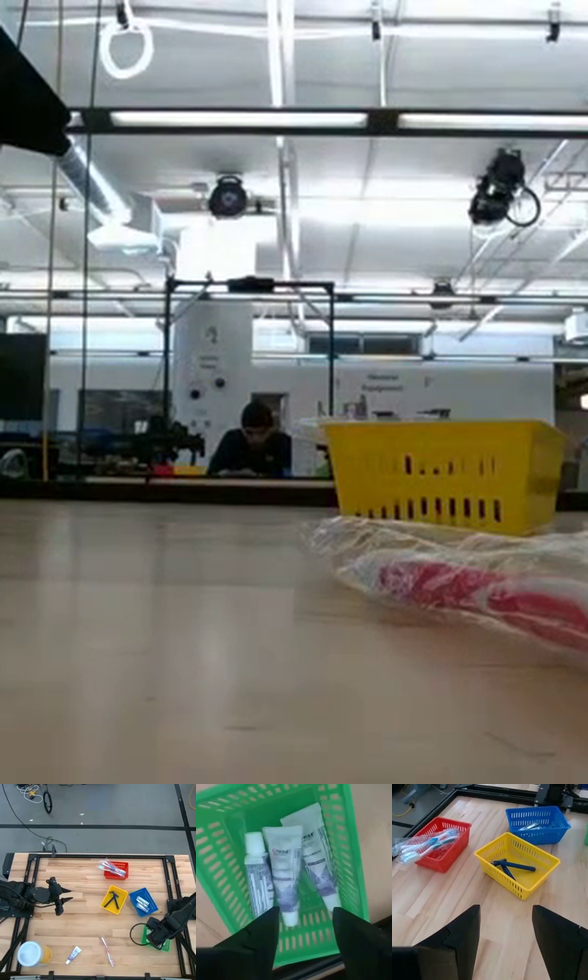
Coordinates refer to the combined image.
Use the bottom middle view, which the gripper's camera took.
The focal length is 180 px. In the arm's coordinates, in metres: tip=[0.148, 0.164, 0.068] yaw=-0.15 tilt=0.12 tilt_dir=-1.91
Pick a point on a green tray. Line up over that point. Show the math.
Green tray: at (349, 866)
Where the gripper would land: (306, 871)
Gap right in the picture ≈ 0.031 m
Gap up in the picture ≈ 0.017 m
Picture right, in the arm's axes = (cos(yaw), sin(yaw)) = (cos(-0.15), sin(-0.15)) = (0.989, -0.149)
Picture up, in the arm's axes = (-sin(yaw), cos(yaw)) = (0.149, 0.989)
Move = gap right · picture right + gap up · picture up = 0.031 · (0.989, -0.149) + 0.017 · (0.149, 0.989) = (0.033, 0.012) m
New position = tip + move = (0.148, 0.164) + (0.033, 0.012) = (0.181, 0.176) m
Distance to move = √(0.033² + 0.012²) = 0.035 m
Lined up already (within 0.02 m)? 0.035 ≥ 0.02, so no
